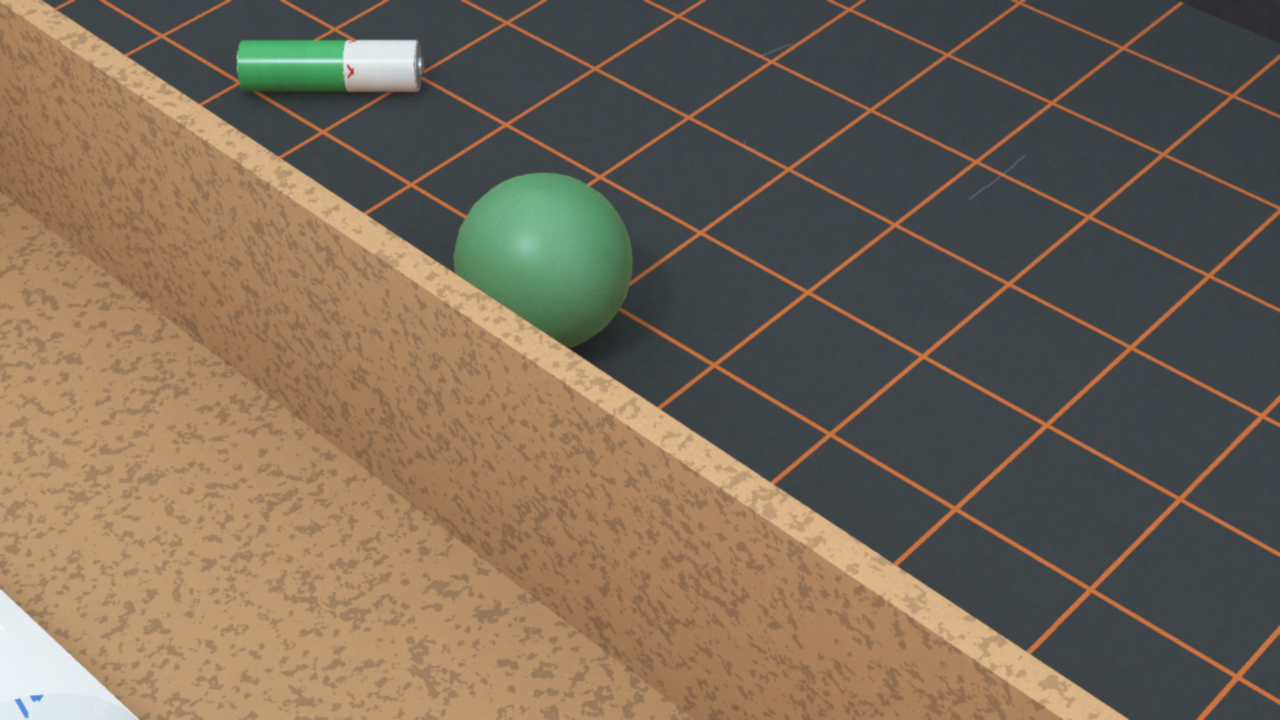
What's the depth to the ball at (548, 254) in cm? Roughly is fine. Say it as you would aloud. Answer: forty-eight centimetres
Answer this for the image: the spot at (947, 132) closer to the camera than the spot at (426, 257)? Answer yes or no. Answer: no
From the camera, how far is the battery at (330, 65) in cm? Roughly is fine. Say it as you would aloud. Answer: fifty-eight centimetres
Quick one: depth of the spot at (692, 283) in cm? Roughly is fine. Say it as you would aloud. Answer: fifty-two centimetres
